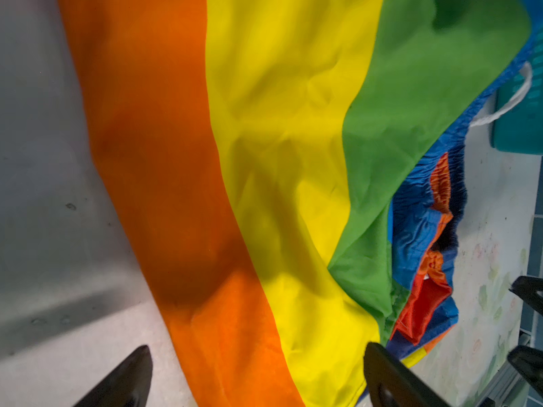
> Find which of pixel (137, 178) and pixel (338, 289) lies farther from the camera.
That would be pixel (338, 289).
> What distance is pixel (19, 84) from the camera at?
Its depth is about 0.082 meters.
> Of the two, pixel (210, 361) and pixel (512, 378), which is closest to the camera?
Pixel (210, 361) is nearer the lens.
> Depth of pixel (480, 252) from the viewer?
Somewhere near 0.338 meters.
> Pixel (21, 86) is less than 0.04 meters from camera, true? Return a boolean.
false
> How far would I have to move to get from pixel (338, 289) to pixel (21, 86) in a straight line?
Approximately 0.165 meters.
